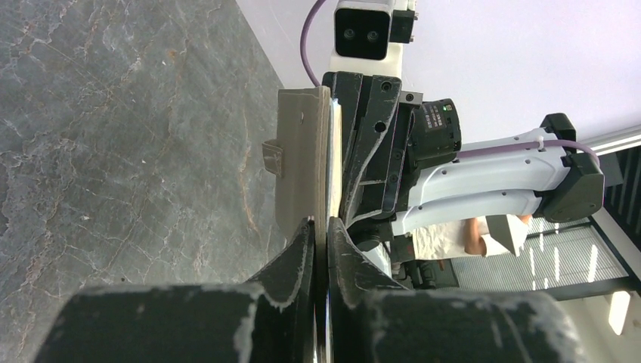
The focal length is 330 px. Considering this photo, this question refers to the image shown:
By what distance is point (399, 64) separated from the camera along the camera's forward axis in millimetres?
260

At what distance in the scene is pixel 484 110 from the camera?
0.700 meters

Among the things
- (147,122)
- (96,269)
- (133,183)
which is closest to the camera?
(96,269)

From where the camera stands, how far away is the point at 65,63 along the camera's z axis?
241mm

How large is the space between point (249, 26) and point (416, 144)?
415 mm

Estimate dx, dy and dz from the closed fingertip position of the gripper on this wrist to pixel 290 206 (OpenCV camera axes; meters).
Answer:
(-0.017, -0.005, 0.026)

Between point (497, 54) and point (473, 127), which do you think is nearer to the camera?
point (497, 54)

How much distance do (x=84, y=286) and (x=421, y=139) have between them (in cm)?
29.2

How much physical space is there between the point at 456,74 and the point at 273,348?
70.6cm

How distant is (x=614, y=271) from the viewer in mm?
3656

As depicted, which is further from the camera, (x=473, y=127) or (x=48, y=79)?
(x=473, y=127)

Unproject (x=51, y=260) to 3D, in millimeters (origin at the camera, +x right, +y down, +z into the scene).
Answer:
(-168, 48, 197)

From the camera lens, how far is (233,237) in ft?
1.201

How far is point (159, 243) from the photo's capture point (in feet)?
0.898

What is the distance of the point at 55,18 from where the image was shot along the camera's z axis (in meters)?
0.244

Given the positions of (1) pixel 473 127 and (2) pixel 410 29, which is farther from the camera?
(1) pixel 473 127

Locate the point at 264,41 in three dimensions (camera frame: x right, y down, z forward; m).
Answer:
(-0.116, -0.264, 0.613)

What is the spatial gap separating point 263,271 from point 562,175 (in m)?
0.404

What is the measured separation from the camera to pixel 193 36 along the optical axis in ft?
1.331

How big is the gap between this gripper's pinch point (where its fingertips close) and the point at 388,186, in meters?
0.118

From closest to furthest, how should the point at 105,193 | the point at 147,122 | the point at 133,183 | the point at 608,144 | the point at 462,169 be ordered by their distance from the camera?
1. the point at 105,193
2. the point at 133,183
3. the point at 147,122
4. the point at 462,169
5. the point at 608,144

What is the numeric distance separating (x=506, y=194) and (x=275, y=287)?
417 mm

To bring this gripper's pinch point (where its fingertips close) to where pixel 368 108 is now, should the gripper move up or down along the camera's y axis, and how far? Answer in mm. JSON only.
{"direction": "up", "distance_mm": 71}

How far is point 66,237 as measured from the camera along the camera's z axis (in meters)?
0.209

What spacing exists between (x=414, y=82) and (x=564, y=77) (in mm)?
292

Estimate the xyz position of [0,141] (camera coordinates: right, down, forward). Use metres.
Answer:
(-0.192, -0.024, 0.191)

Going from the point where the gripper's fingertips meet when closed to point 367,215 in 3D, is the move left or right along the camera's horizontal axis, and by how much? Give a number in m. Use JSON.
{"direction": "right", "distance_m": 0.031}
